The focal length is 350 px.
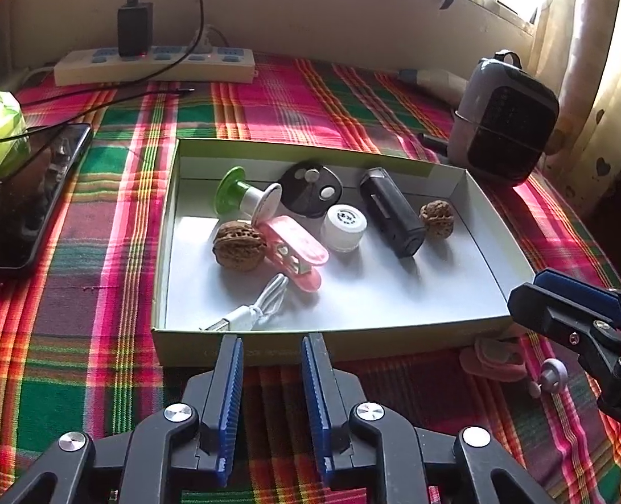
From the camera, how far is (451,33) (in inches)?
19.81

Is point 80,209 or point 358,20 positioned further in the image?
point 358,20

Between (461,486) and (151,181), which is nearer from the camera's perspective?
(461,486)

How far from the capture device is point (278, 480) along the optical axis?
12.8 centimetres

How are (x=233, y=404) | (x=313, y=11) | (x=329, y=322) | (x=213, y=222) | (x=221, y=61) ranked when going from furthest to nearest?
(x=313, y=11)
(x=221, y=61)
(x=213, y=222)
(x=329, y=322)
(x=233, y=404)

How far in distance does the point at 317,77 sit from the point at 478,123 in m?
0.24

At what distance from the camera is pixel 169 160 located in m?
0.25

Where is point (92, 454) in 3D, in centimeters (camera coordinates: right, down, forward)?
(-4.8, 4.7, 5.8)

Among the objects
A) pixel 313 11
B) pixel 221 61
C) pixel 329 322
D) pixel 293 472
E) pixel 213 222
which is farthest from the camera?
pixel 313 11

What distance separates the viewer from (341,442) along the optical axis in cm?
7.3

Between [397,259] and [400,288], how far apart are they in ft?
0.08

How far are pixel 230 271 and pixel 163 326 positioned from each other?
5.4 cm

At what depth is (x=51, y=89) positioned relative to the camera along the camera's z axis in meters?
0.30

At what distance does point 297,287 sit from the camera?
7.79 inches

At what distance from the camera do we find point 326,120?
0.35m

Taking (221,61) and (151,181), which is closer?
(151,181)

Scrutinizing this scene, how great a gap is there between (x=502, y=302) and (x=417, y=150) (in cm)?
19.2

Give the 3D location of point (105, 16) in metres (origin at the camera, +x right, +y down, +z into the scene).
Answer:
(-0.282, -0.344, 0.353)

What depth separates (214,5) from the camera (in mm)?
402

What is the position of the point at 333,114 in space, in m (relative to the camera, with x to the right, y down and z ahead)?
(0.028, -0.154, 0.370)

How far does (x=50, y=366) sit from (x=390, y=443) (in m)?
0.16

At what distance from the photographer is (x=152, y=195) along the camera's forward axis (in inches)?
8.68

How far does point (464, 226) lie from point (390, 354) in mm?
159
